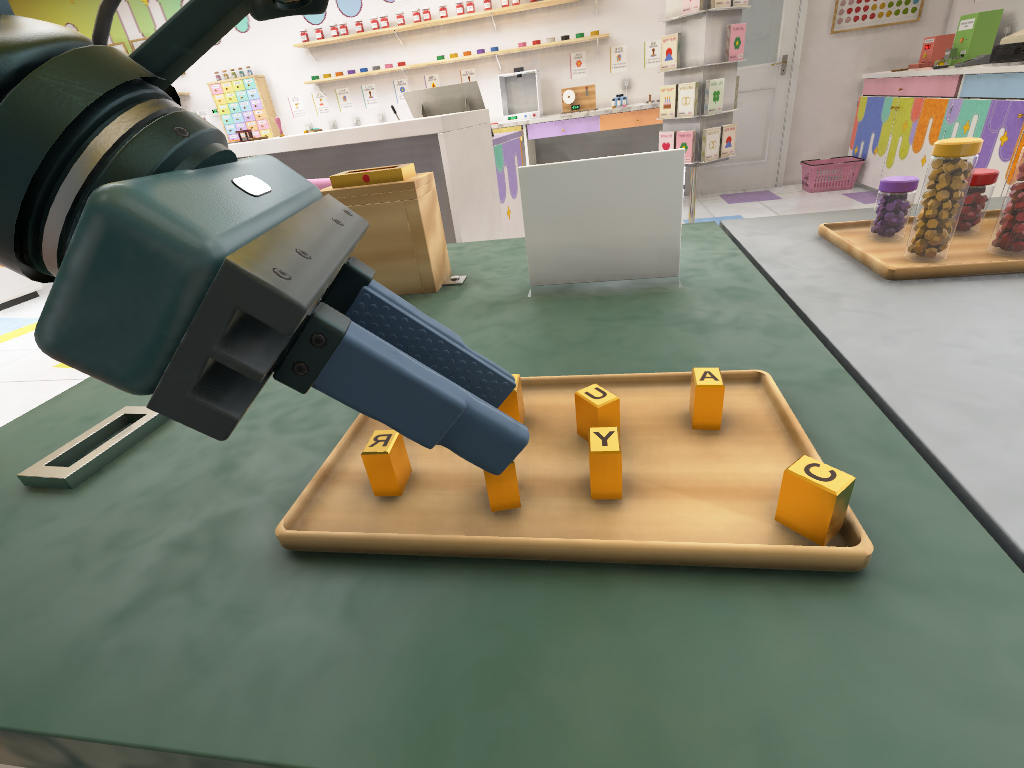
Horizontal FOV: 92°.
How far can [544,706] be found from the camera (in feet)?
0.48

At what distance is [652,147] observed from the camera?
476.8 centimetres

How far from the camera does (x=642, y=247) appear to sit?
432mm

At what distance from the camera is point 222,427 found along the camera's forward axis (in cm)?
12.8

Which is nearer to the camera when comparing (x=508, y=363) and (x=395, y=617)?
(x=395, y=617)

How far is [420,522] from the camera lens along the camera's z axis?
0.21 meters

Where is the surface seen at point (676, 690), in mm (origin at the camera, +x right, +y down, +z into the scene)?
(49, 91, 147)

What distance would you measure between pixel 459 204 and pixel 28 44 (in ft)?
7.12

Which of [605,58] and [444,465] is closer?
[444,465]

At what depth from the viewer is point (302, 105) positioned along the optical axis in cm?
507.6

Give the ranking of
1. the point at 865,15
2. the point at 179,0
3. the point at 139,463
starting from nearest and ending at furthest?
the point at 139,463, the point at 865,15, the point at 179,0

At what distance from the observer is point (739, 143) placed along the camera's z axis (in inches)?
182.48

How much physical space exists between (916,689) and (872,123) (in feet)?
17.55

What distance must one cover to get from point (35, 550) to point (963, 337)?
514mm

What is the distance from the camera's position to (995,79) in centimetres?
280.8

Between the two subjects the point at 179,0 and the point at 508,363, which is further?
the point at 179,0

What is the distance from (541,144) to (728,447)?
5252mm

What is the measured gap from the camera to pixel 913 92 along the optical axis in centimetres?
354.5

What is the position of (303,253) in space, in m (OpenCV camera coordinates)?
(-0.059, -0.037, 0.139)

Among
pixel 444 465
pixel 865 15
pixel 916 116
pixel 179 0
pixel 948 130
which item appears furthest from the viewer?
pixel 179 0

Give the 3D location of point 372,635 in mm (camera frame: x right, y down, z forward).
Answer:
(-49, 88, 174)

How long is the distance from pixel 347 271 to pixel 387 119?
5.64 metres

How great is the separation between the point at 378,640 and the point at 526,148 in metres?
4.78
